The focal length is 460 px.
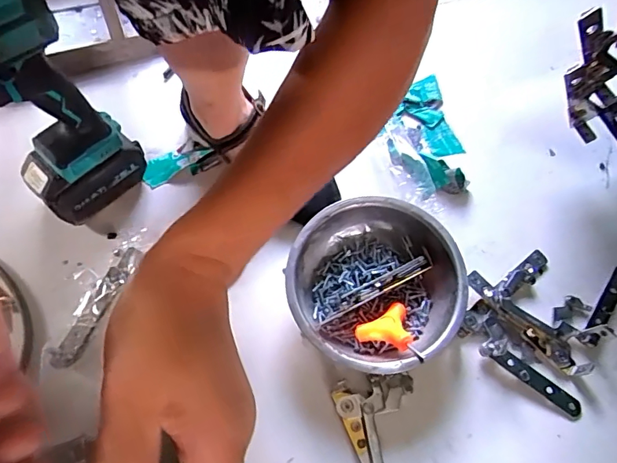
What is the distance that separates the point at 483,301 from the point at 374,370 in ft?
0.529

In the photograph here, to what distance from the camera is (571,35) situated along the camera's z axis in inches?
26.70

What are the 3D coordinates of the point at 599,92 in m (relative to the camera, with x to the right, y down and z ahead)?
(0.312, -0.149, 0.493)

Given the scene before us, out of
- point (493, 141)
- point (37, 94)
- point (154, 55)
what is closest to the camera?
point (37, 94)

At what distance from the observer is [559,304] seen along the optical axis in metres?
0.505

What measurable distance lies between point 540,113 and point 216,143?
473mm

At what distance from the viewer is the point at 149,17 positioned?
30.5cm

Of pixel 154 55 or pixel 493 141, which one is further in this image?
pixel 493 141

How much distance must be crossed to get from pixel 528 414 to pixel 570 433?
40 millimetres

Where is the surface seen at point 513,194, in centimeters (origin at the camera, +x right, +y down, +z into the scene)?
(32.1, -5.9, 72.3)

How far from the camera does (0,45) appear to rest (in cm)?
36.7

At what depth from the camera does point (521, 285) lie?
1.713ft

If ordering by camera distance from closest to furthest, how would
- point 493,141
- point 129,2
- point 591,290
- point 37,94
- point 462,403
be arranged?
1. point 129,2
2. point 37,94
3. point 462,403
4. point 591,290
5. point 493,141

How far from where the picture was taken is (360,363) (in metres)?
0.435

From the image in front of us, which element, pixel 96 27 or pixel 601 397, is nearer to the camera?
pixel 601 397

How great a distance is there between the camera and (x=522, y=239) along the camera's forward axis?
699 millimetres

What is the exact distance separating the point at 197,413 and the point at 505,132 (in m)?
0.730

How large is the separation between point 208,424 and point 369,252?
14.61 inches

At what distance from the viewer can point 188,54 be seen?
0.397 m

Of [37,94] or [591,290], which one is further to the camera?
[591,290]

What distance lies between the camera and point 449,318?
0.479 m

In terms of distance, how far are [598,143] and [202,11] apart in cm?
54.8

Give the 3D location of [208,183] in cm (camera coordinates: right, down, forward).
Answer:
(-12.8, -6.1, 58.5)
